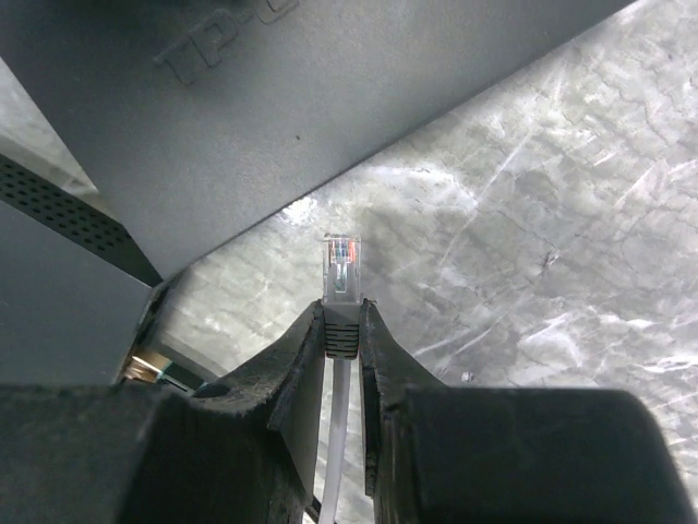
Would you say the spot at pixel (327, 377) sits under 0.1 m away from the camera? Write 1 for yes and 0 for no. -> 0
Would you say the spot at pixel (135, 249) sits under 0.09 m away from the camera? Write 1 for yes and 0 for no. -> 0
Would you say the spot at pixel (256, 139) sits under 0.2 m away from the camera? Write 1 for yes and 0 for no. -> 1
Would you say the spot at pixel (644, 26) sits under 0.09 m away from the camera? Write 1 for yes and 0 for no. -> 0
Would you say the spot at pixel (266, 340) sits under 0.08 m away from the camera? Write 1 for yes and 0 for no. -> 0
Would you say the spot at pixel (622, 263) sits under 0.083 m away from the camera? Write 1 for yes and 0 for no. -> 0
